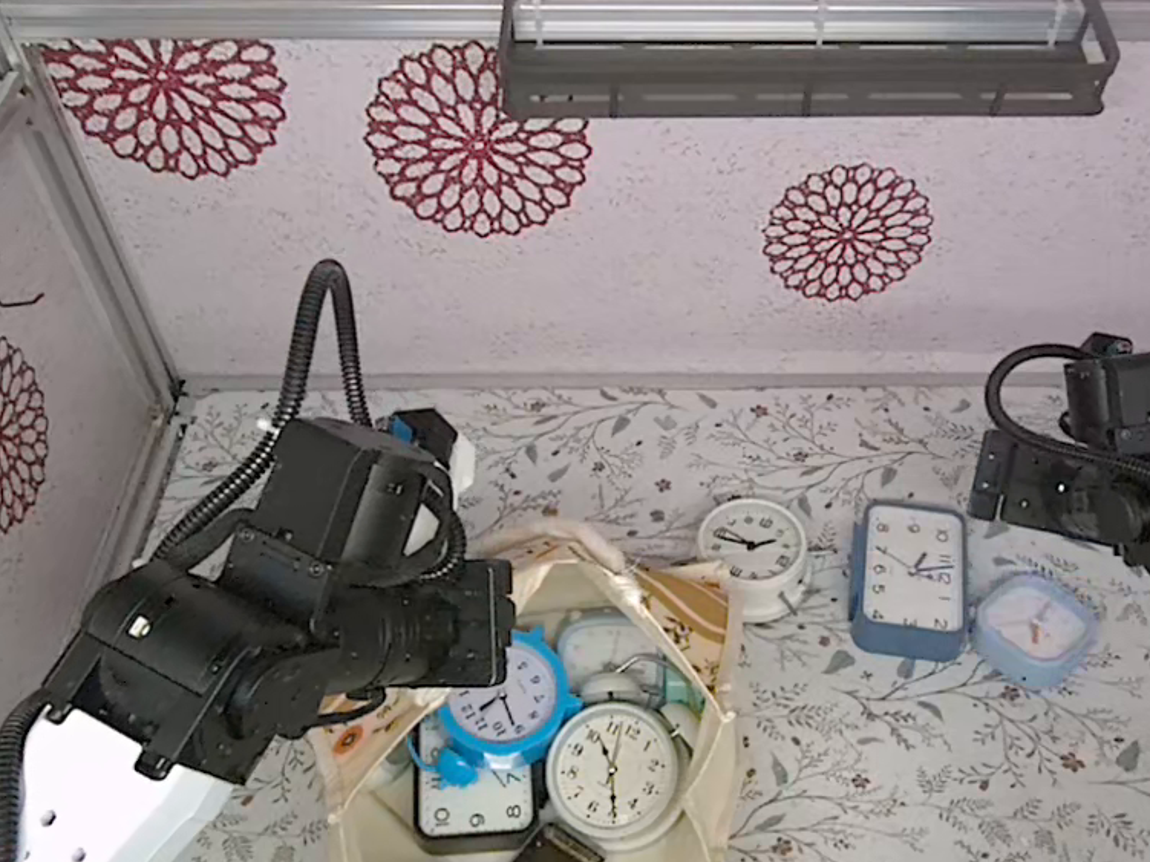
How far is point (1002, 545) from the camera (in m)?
1.090
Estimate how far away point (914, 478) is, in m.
1.170
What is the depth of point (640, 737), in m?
0.893
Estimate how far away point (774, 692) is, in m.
0.999
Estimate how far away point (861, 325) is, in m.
1.229
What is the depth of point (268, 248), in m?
1.138
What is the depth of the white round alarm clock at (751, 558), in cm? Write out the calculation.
Edge pixels: (751, 498), (751, 619)
Actual span ≈ 11.4 cm
Span in pixels = 619 − 498 = 121 px
Focal length ≈ 1140 px
Distance = focal length × actual span / span in pixels = 1140 × 11.4 / 121 = 107.4 cm
